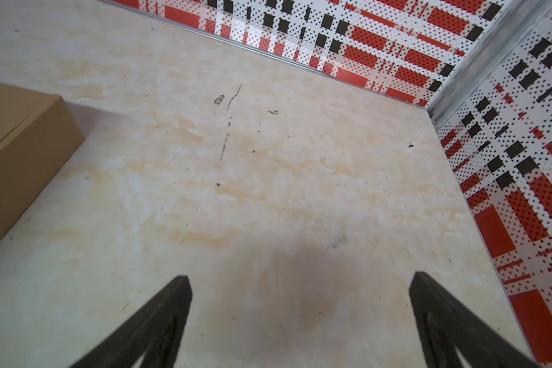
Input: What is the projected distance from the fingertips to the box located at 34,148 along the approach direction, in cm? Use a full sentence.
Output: To be level with the box located at 34,148, the gripper must still advance 10.4 cm.
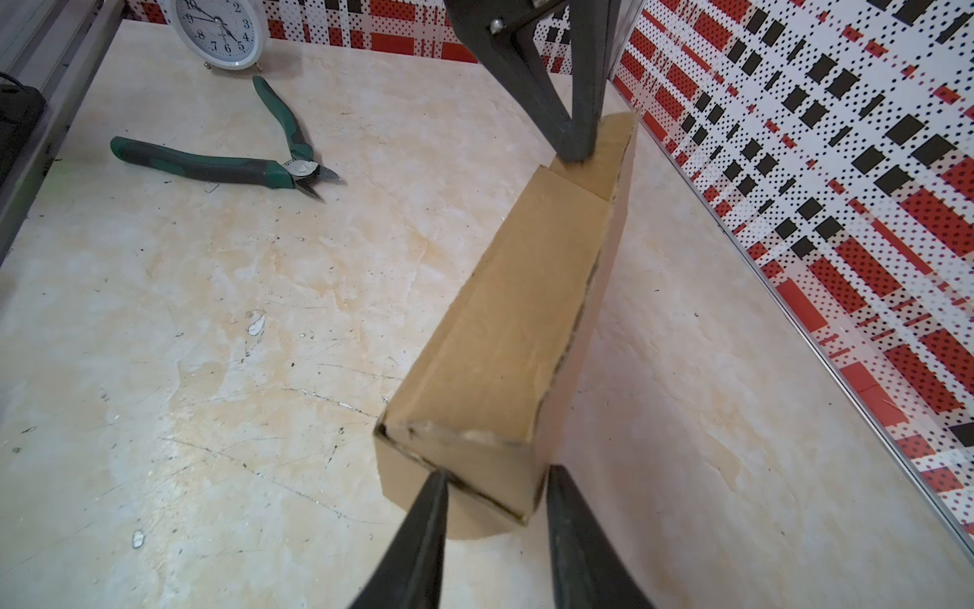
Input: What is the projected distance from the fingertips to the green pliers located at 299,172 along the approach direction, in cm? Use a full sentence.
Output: To be level with the green pliers located at 299,172, the gripper must still advance 28.1 cm.
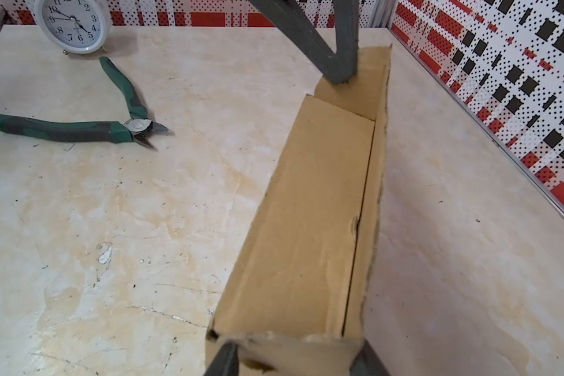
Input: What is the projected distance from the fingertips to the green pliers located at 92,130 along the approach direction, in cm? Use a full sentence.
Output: To be level with the green pliers located at 92,130, the gripper must still advance 27.3 cm.
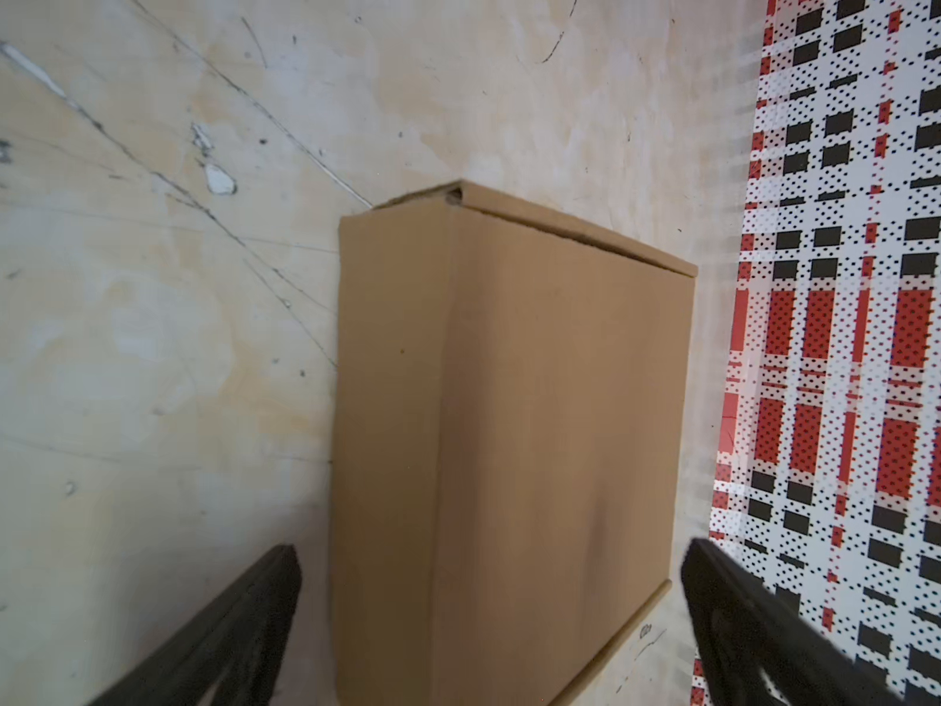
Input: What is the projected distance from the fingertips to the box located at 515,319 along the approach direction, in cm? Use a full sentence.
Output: To be level with the box located at 515,319, the gripper must still advance 3.3 cm.
